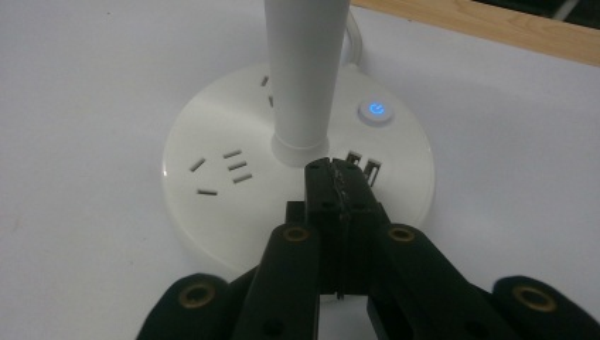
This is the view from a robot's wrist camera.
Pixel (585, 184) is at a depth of 0.16 m.
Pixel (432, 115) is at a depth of 0.19 m.
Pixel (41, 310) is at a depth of 0.12 m.
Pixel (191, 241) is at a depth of 0.11 m.
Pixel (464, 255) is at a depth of 0.14 m.
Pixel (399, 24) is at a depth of 0.24 m.
